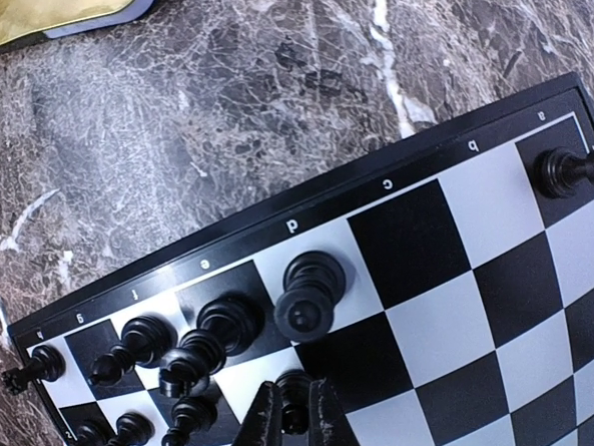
Can you tell if the spot at pixel (581, 253) is more than 20 centimetres away from the camera?
Answer: no
Could you tell me how far apart the spot at pixel (564, 386) and the spot at pixel (469, 441) really are? Give it in centimetres. Roughly is fine. Write numbers in words.
Answer: four centimetres
How far is the spot at pixel (248, 151) away from the spot at pixel (541, 8)? Give it in centimetres. Roughly is fine. Write numbers in words.
Answer: fifteen centimetres
So how far away from us is the spot at pixel (248, 151) in this picture? Give it in centimetres. Roughly is fine. Write numbers in words.
Answer: twelve centimetres
What's the depth to the spot at pixel (511, 29)? Give it in centimetres. Roughly is fine. Write numbers in words.
Answer: eleven centimetres
So is the spot at pixel (469, 441) further from the camera than 5 centimetres, would you say?
Answer: yes
